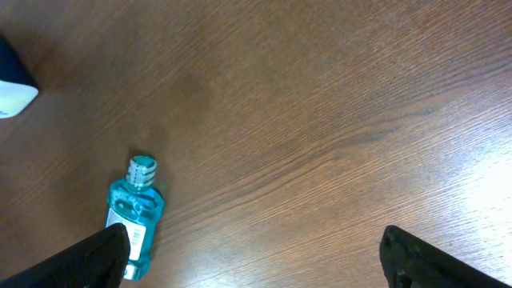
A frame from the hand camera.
> Distance of the white barcode scanner from the gripper fingertips (cm)?
41.6 centimetres.
> Would moving the gripper 7.9 centimetres in its pointing direction leave it still before the mouthwash bottle?
Yes.
> How far left or right of the fingertips is the mouthwash bottle (cm)?
Left: 14.6 centimetres.
